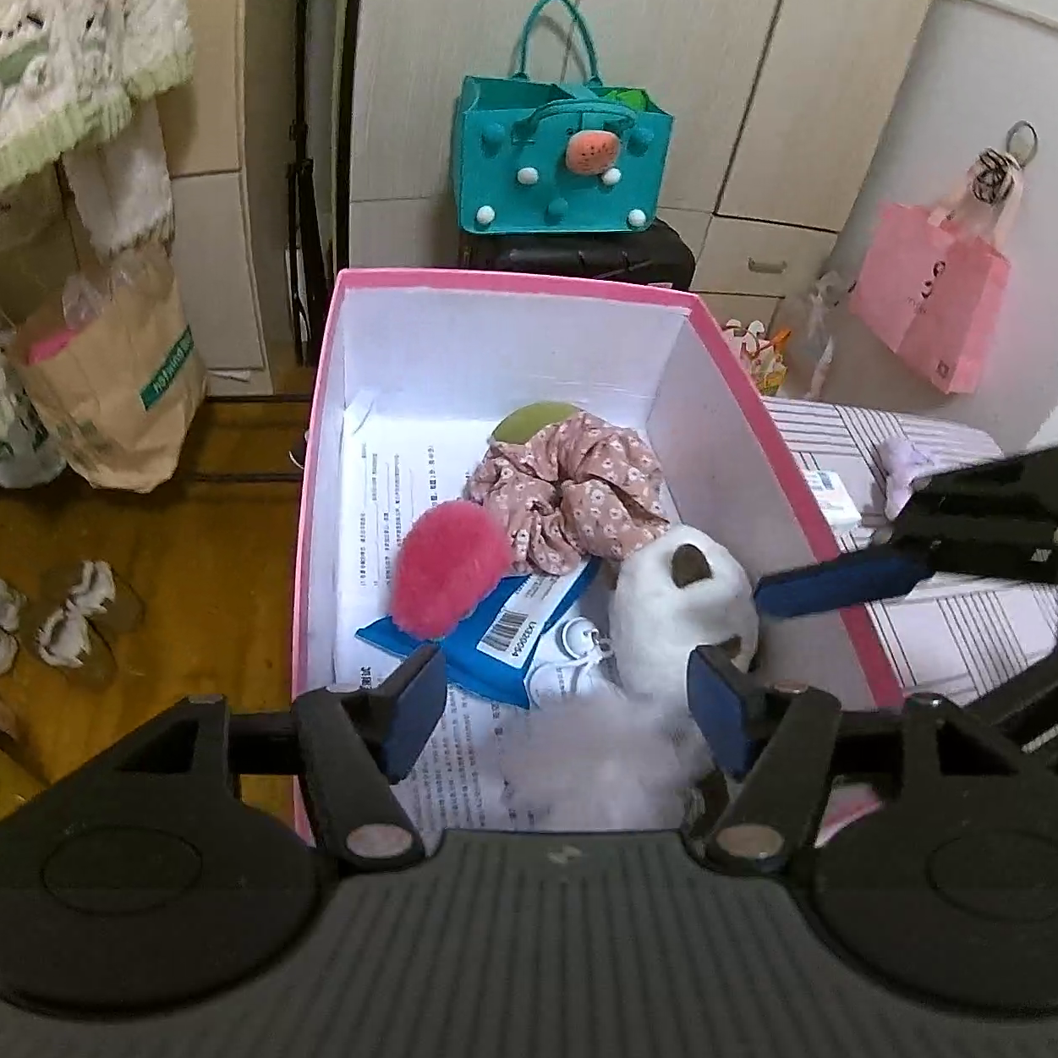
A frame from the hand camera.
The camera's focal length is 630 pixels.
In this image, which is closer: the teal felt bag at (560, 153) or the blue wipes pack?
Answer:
The blue wipes pack
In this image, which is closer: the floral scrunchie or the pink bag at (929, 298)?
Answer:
The floral scrunchie
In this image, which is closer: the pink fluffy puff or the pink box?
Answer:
The pink fluffy puff
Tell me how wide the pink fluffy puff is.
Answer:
42 mm
